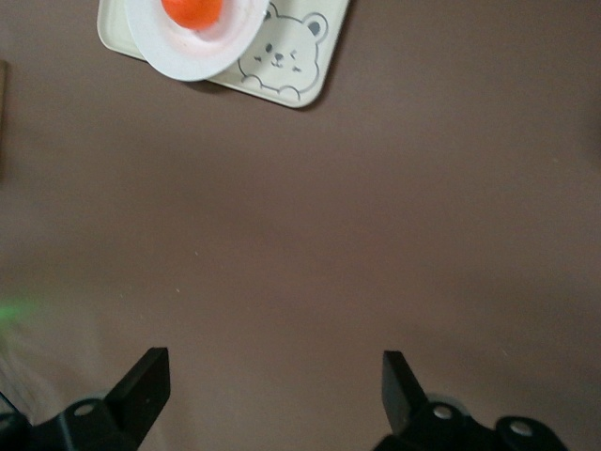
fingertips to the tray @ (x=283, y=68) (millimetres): 386
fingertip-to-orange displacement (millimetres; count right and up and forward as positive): -117, 284, 309
